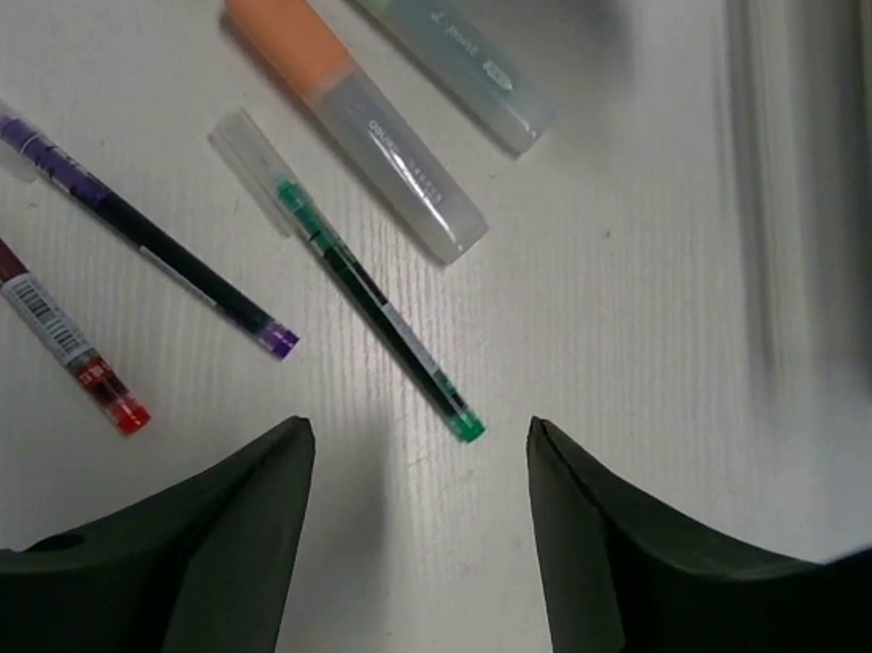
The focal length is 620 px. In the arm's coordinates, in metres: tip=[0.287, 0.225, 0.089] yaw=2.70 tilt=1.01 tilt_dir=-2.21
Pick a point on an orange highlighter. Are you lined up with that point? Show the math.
Orange highlighter: at (266, 7)
Going straight down, the gripper lands at: (362, 430)
Offset right in the picture ≈ -0.040 m
Offset up in the picture ≈ 0.140 m
Picture right, in the arm's axes = (cos(yaw), sin(yaw)) = (cos(2.70), sin(2.70)) = (-0.904, 0.427)
Picture up, in the arm's axes = (-sin(yaw), cos(yaw)) = (-0.427, -0.904)
Move = offset right × picture right + offset up × picture up = -0.040 × (-0.904, 0.427) + 0.140 × (-0.427, -0.904) = (-0.024, -0.144) m
New position = tip + move = (0.287, 0.225) + (-0.024, -0.144) = (0.263, 0.081) m
Distance to move = √((-0.024)² + (-0.144)²) = 0.146 m
Lined up (within 0.02 m)? 0.146 ≥ 0.02, so no
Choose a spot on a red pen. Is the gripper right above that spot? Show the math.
Red pen: at (23, 291)
Going straight down, the gripper lands at: (362, 430)
Offset right in the picture ≈ -0.107 m
Offset up in the picture ≈ 0.041 m
Picture right, in the arm's axes = (cos(yaw), sin(yaw)) = (cos(2.70), sin(2.70)) = (-0.904, 0.427)
Picture up, in the arm's axes = (-sin(yaw), cos(yaw)) = (-0.427, -0.904)
Move = offset right × picture right + offset up × picture up = -0.107 × (-0.904, 0.427) + 0.041 × (-0.427, -0.904) = (0.079, -0.083) m
New position = tip + move = (0.287, 0.225) + (0.079, -0.083) = (0.366, 0.142) m
Distance to move = √(0.079² + (-0.083)²) = 0.115 m
Lined up (within 0.02 m)? 0.115 ≥ 0.02, so no
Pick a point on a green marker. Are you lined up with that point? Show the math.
Green marker: at (239, 140)
Going straight down, the gripper lands at: (362, 430)
Offset right in the picture ≈ -0.047 m
Offset up in the picture ≈ 0.101 m
Picture right, in the arm's axes = (cos(yaw), sin(yaw)) = (cos(2.70), sin(2.70)) = (-0.904, 0.427)
Picture up, in the arm's axes = (-sin(yaw), cos(yaw)) = (-0.427, -0.904)
Move = offset right × picture right + offset up × picture up = -0.047 × (-0.904, 0.427) + 0.101 × (-0.427, -0.904) = (-0.001, -0.111) m
New position = tip + move = (0.287, 0.225) + (-0.001, -0.111) = (0.286, 0.114) m
Distance to move = √((-0.001)² + (-0.111)²) = 0.111 m
Lined up (within 0.02 m)? 0.111 ≥ 0.02, so no
